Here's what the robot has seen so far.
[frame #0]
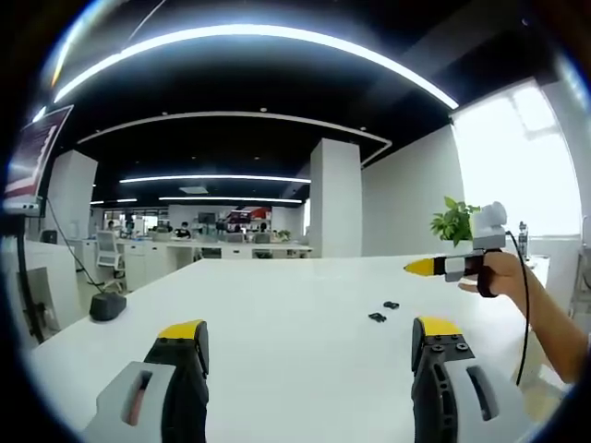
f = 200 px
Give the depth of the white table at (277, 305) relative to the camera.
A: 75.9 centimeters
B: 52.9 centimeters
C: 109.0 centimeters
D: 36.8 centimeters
D: 36.8 centimeters
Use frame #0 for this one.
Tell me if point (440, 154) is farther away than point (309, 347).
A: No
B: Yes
B: Yes
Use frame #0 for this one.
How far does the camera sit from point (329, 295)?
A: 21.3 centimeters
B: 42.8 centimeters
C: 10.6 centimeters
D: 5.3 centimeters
B: 42.8 centimeters
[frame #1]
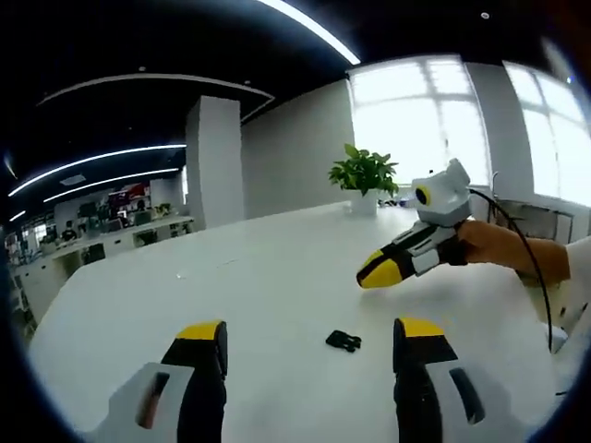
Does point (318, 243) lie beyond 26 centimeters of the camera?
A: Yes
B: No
A: Yes
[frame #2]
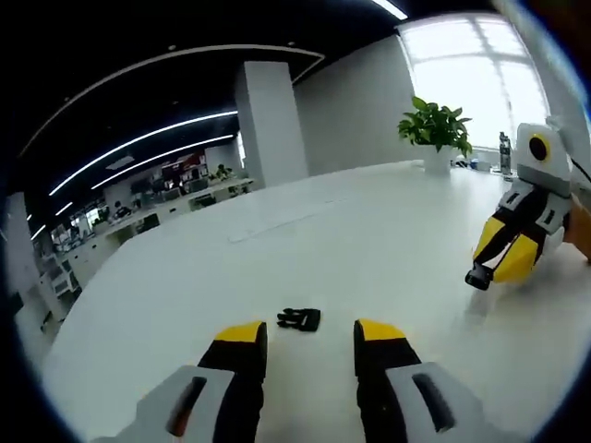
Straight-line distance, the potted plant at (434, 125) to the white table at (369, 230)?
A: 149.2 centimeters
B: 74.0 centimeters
B: 74.0 centimeters
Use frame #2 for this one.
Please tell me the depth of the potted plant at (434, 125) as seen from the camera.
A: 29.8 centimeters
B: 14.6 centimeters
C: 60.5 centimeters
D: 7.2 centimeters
C: 60.5 centimeters
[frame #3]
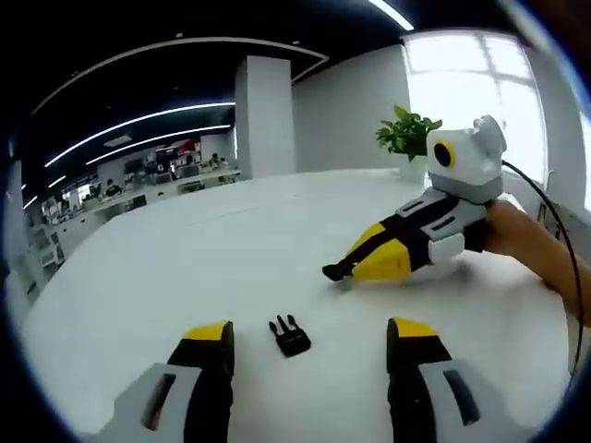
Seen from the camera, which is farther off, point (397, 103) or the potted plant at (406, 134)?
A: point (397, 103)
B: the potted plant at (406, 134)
A: point (397, 103)
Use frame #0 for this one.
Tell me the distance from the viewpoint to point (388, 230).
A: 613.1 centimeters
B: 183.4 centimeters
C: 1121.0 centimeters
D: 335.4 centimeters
D: 335.4 centimeters
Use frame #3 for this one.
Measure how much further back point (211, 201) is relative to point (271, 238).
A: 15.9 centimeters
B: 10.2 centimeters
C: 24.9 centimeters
C: 24.9 centimeters
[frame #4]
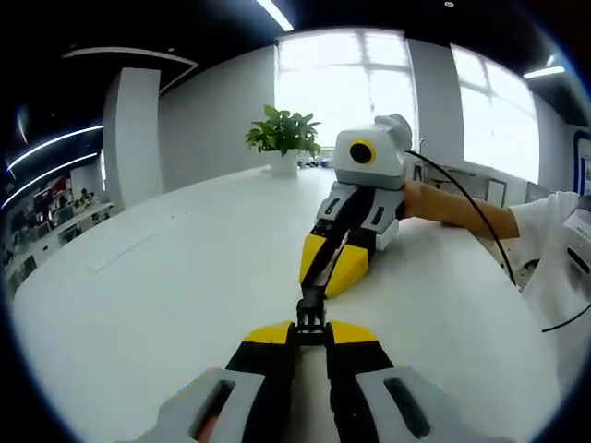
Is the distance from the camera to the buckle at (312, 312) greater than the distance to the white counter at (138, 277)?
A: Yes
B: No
B: No
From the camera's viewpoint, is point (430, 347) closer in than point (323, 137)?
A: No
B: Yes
B: Yes
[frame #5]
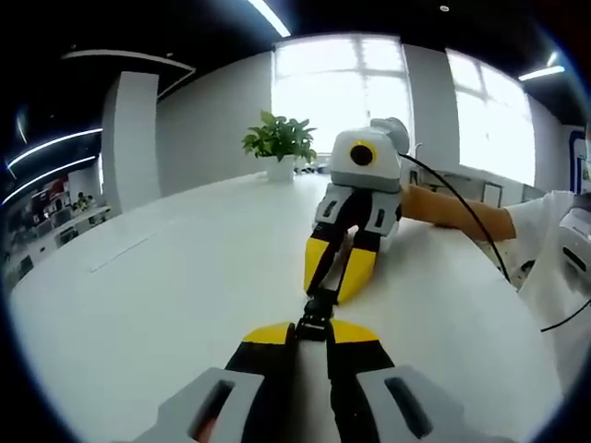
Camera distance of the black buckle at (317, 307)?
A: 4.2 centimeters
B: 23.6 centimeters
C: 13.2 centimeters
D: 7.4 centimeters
C: 13.2 centimeters
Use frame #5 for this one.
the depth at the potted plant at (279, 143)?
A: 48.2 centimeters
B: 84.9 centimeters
B: 84.9 centimeters
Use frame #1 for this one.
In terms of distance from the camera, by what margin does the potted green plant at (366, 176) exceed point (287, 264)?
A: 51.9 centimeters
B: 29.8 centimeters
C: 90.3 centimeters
A: 51.9 centimeters
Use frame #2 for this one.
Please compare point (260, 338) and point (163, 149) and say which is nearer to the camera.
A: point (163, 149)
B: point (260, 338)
B: point (260, 338)
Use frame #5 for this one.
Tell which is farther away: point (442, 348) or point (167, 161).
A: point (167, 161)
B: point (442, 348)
A: point (167, 161)
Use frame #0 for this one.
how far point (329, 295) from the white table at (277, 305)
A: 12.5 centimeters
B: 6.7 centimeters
A: 12.5 centimeters
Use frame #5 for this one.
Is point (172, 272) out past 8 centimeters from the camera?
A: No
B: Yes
B: Yes
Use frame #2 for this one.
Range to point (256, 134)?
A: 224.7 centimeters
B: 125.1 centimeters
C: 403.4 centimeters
A: 224.7 centimeters
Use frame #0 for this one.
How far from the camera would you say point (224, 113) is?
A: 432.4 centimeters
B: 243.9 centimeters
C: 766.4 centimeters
B: 243.9 centimeters
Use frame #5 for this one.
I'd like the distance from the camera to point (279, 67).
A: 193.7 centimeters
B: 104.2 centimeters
A: 193.7 centimeters
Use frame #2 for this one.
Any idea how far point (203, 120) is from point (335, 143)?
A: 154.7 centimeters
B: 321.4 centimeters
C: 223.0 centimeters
B: 321.4 centimeters
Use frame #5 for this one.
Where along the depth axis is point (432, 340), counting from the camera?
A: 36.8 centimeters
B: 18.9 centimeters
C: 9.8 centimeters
C: 9.8 centimeters
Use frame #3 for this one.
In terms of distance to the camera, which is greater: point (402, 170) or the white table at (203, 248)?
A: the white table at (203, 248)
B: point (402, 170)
B: point (402, 170)
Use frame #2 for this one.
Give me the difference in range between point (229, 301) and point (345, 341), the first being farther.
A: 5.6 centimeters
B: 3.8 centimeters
A: 5.6 centimeters
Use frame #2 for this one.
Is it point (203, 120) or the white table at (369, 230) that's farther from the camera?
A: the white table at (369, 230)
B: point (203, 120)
B: point (203, 120)
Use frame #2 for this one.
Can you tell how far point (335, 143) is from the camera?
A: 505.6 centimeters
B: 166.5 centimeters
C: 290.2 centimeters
C: 290.2 centimeters
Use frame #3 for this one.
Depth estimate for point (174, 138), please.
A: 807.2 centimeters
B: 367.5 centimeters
B: 367.5 centimeters
